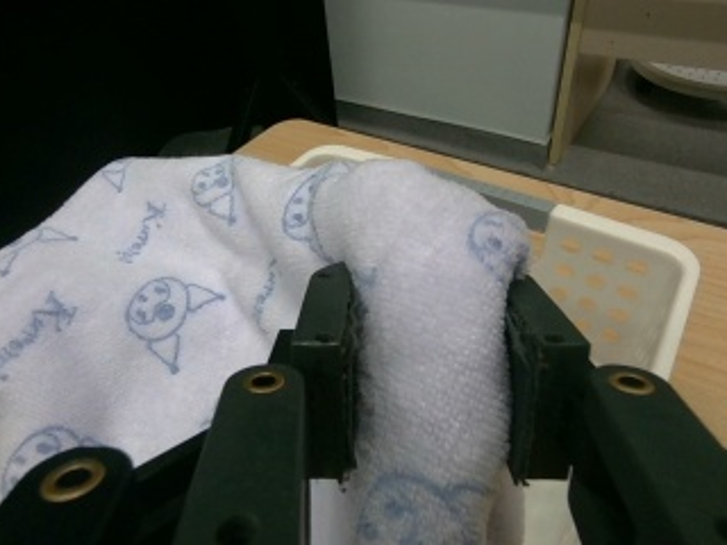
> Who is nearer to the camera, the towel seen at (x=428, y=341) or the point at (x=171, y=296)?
towel seen at (x=428, y=341)
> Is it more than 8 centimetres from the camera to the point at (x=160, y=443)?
yes
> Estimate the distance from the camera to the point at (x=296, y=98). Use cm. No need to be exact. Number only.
135
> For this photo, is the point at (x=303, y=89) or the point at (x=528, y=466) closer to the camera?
point at (x=528, y=466)
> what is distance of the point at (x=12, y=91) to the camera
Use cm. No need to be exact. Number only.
91
